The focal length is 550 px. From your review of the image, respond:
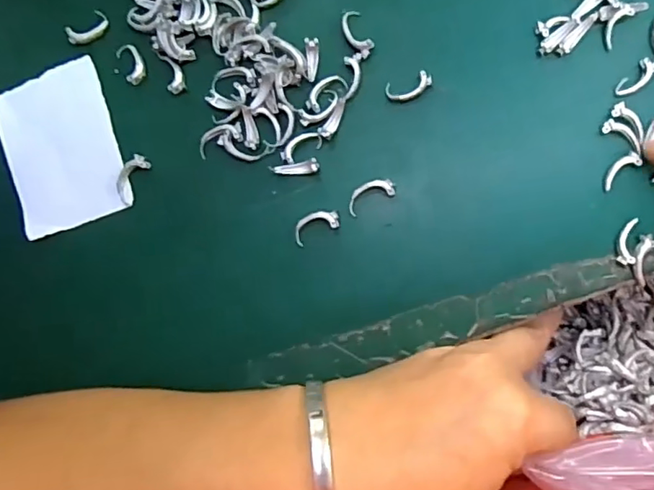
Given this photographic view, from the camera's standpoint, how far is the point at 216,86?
0.846 feet

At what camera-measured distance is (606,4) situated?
0.230 metres

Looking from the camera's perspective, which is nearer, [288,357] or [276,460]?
[276,460]

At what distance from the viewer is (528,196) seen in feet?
0.799

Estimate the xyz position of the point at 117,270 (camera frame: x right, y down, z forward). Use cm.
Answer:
(-9.7, 1.1, 26.3)

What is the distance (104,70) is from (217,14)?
0.061 m

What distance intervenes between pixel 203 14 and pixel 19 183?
0.394ft

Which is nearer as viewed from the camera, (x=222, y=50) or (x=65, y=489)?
(x=65, y=489)

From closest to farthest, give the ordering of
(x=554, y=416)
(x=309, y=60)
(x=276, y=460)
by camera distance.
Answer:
(x=276, y=460), (x=554, y=416), (x=309, y=60)

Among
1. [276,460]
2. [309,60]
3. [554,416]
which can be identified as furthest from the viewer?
[309,60]

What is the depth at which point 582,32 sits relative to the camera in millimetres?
234

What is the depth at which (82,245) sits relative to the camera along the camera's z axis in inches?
10.58

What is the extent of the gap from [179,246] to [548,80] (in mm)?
186

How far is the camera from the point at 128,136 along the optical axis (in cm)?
26.8

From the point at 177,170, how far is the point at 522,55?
0.168 m

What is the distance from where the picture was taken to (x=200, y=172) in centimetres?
26.0

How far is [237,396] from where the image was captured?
0.225m

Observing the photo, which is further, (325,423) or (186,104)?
(186,104)

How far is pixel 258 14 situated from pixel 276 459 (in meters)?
0.192

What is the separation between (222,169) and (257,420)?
113 millimetres

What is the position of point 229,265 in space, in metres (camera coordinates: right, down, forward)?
(-0.044, 0.009, 0.255)

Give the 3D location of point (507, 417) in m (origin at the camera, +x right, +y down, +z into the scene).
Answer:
(0.067, 0.064, 0.206)

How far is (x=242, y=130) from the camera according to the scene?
255 millimetres
